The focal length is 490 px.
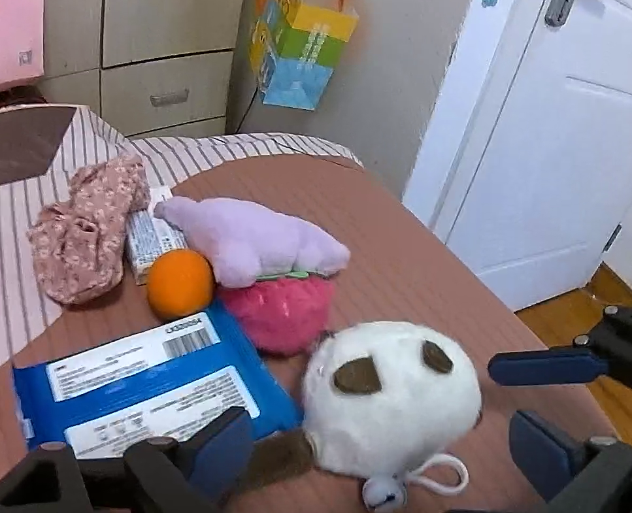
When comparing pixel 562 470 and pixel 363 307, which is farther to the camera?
pixel 363 307

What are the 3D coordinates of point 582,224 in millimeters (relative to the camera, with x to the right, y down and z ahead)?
(712, -99, 1178)

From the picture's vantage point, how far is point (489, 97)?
71.6 centimetres

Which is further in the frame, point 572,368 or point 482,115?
point 482,115

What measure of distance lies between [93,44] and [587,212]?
1259 mm

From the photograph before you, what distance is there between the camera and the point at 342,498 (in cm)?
20.9

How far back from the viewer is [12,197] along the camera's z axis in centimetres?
33.4

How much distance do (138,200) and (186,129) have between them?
98.0 cm

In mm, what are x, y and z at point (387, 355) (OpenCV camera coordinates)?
(30, 41, 201)

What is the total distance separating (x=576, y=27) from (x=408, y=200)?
43.3 centimetres

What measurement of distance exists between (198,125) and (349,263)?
3.286 feet

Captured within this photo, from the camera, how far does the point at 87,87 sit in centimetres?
95.4

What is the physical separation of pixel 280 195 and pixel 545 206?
0.822 meters

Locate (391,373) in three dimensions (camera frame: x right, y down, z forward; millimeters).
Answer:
(31, 48, 195)

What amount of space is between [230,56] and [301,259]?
1022mm

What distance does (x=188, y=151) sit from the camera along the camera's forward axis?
0.427 metres

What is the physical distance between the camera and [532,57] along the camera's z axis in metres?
0.694

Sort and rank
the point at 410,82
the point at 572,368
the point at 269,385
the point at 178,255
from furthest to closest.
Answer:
the point at 410,82
the point at 178,255
the point at 269,385
the point at 572,368

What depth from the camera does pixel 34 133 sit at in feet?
1.506

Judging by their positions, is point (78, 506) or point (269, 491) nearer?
point (78, 506)

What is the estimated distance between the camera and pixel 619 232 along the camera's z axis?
4.417 ft

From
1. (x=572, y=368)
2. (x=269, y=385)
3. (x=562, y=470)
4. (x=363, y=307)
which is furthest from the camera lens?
(x=363, y=307)

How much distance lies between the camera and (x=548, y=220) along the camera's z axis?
1059 mm
